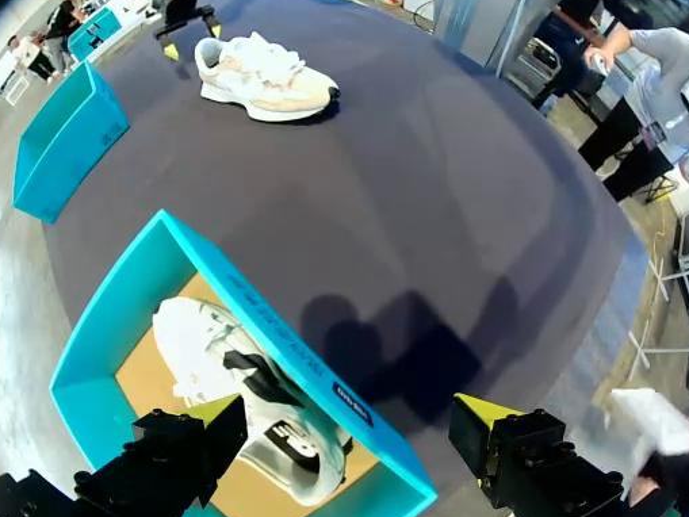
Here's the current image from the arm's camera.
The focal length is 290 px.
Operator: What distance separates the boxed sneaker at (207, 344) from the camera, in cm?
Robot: 26.6
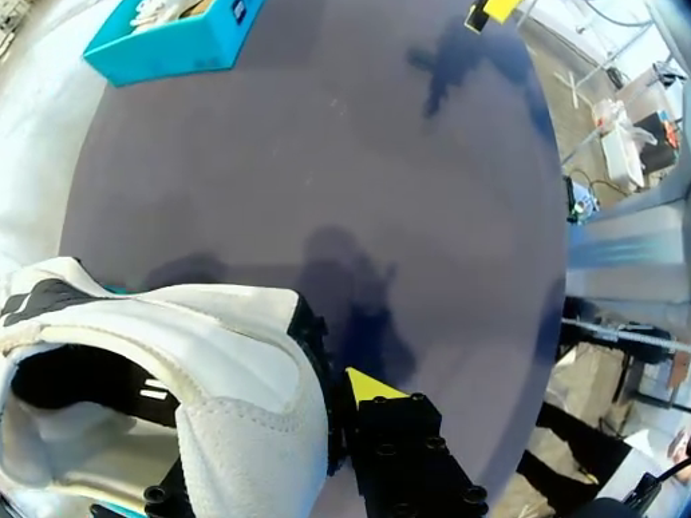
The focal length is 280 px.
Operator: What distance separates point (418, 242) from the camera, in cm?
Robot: 39.3
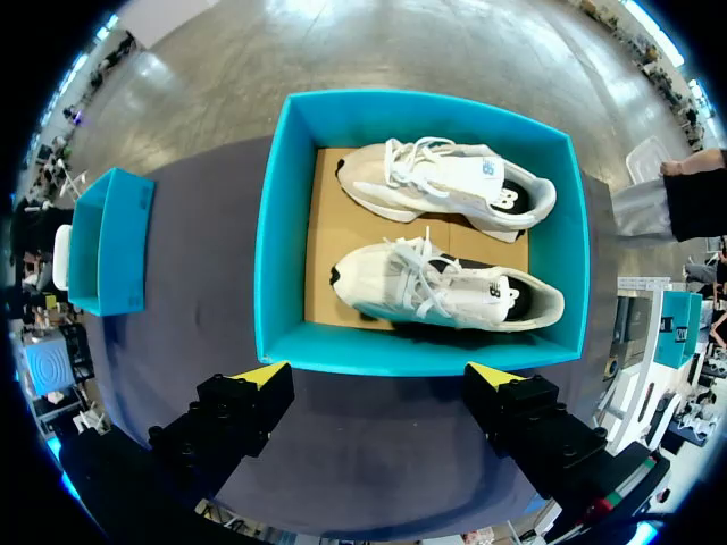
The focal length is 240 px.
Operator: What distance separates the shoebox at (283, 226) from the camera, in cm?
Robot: 24.6
